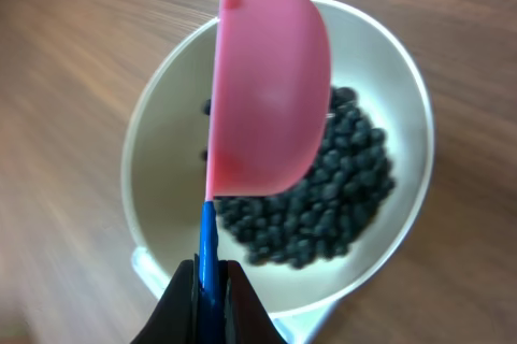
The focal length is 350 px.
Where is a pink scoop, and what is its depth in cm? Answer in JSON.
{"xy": [271, 80], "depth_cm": 9.9}
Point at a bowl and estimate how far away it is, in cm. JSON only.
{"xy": [373, 66], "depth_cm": 17.8}
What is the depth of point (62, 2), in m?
0.533
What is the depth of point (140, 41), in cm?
41.0
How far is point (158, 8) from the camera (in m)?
0.407
